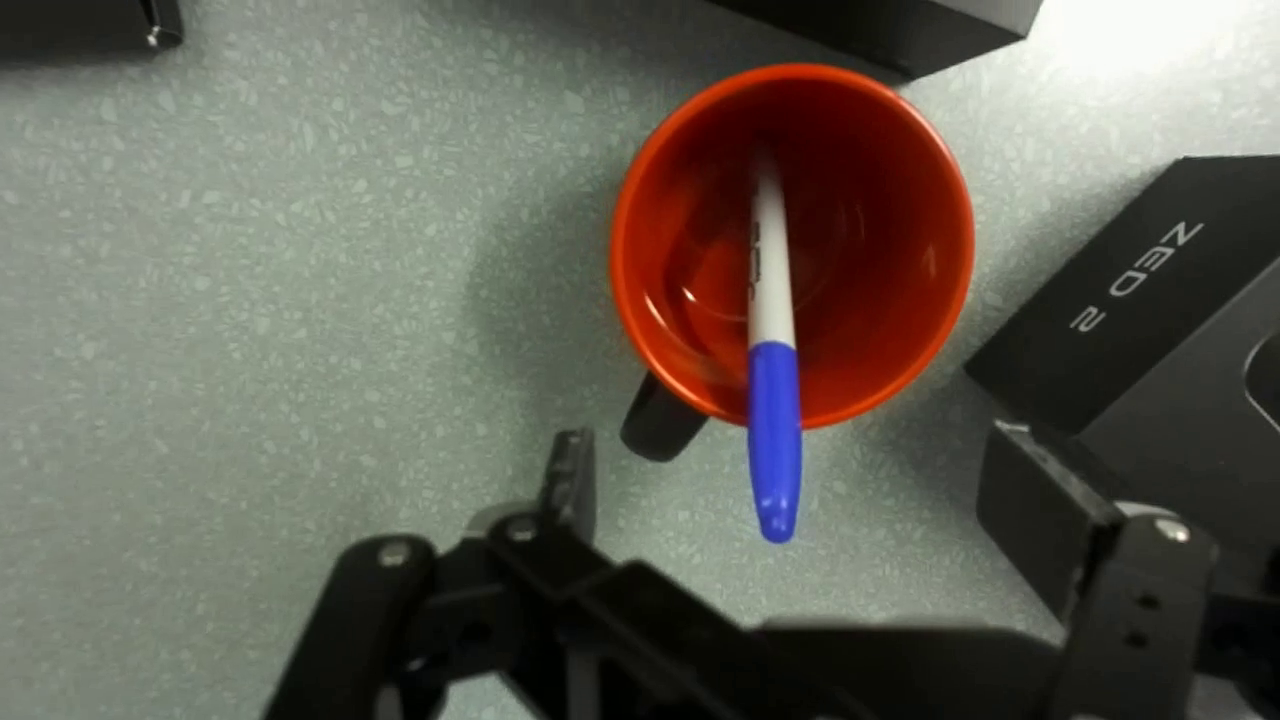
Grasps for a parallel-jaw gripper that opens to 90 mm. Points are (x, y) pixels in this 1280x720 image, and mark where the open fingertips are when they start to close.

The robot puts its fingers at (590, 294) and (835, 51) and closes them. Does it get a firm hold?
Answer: Yes

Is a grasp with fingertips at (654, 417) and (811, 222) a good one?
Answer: Yes

